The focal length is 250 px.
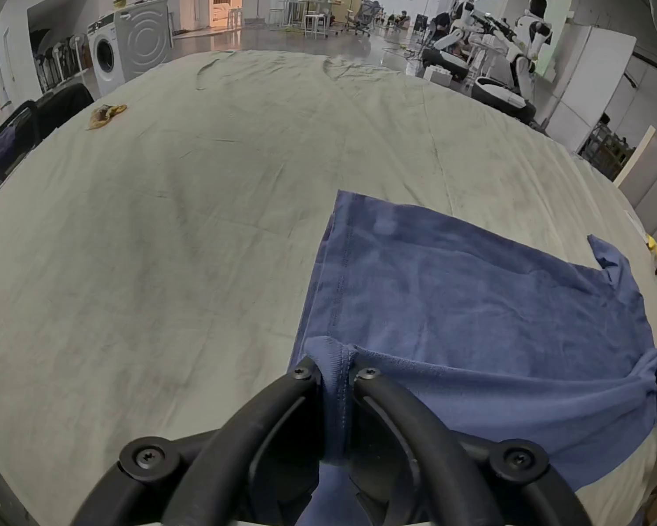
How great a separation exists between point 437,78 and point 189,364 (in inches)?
131.41

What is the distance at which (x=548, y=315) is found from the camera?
0.188 meters

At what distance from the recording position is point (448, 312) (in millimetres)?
183

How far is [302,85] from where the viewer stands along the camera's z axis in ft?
1.386

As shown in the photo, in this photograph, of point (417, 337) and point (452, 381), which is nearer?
point (452, 381)

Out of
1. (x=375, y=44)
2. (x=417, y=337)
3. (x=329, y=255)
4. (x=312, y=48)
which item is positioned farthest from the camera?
(x=375, y=44)

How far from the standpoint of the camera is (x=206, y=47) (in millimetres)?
2790

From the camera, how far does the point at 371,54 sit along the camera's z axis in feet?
9.505

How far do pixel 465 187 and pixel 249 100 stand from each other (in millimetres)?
383

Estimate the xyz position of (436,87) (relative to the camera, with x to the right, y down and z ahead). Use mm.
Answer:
(329, -530, 588)

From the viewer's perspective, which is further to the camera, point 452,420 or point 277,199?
point 277,199

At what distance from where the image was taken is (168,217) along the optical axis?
0.210 metres

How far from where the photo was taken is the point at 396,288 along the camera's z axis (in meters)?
0.190

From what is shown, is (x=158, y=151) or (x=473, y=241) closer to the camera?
(x=473, y=241)

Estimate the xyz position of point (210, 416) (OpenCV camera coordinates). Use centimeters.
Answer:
(-7.6, 10.0, 13.1)

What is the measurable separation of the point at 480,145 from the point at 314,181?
0.362 meters

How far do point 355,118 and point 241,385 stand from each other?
38.8 cm

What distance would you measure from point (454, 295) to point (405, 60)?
4348 mm

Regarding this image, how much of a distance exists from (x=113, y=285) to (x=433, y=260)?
0.284 m

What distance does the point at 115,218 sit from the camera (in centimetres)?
20.1

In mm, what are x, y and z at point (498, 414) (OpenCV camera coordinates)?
(120, 111, 131)

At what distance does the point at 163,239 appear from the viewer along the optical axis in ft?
0.644

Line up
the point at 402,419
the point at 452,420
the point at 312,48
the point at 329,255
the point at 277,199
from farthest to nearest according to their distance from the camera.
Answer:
the point at 312,48 > the point at 277,199 > the point at 329,255 > the point at 452,420 > the point at 402,419
